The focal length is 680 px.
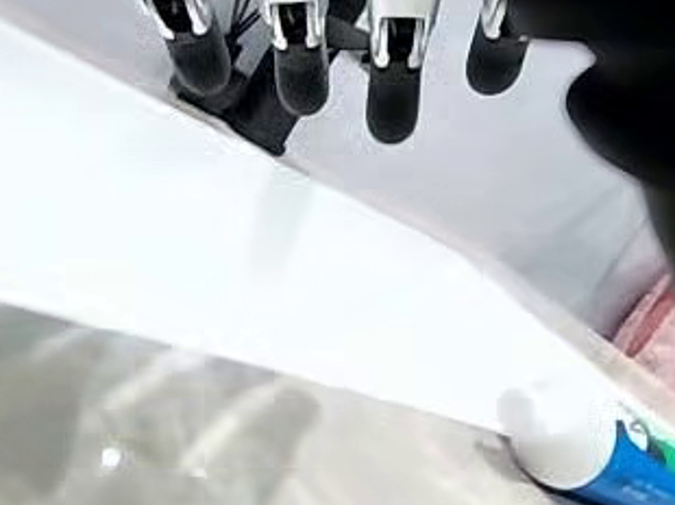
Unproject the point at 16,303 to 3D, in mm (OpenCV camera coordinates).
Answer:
(-83, 13, 180)

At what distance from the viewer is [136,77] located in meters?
0.546

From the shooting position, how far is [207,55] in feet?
0.547

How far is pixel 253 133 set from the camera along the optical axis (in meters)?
0.579

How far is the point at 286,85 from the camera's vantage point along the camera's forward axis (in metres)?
0.183

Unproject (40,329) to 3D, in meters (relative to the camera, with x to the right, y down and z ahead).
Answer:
(-0.076, 0.019, 0.180)

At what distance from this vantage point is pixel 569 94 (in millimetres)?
81

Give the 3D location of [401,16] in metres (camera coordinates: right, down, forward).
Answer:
(0.015, -0.056, 0.157)

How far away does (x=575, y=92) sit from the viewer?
7.8cm

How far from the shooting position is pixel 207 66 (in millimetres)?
168

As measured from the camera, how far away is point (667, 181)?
64 mm

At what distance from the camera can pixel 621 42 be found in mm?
61
